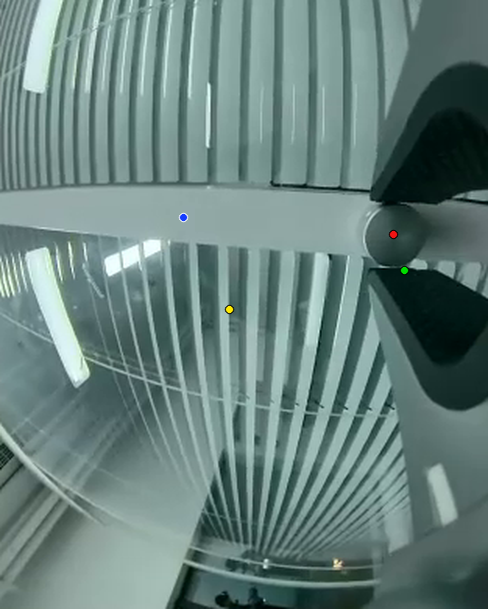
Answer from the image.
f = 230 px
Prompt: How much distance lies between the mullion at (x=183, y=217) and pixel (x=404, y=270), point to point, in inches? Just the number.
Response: 4.4

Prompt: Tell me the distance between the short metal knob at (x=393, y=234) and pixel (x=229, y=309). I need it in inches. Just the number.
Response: 5.1

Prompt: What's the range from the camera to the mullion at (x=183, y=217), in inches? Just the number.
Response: 4.7

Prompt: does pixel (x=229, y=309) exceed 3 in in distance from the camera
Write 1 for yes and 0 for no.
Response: 1

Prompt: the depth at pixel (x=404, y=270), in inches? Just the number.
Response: 3.5

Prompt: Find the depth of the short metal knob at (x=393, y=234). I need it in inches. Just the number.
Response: 3.5

